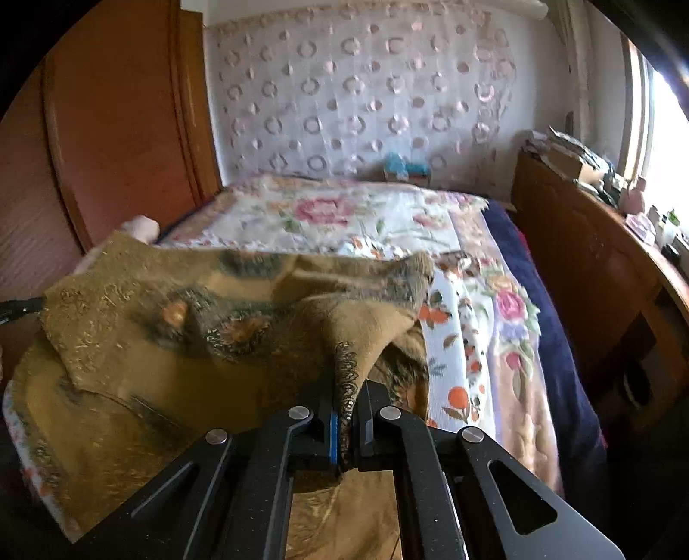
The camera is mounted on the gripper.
which nearer the spot at <296, 68> or the spot at <151, 106>:
the spot at <151, 106>
depth order the spot at <349, 81> vs the spot at <475, 458> - farther:
the spot at <349, 81>
camera range to the spot at <545, 277>:
124 cm
depth reading for the spot at <243, 487>:
5 cm
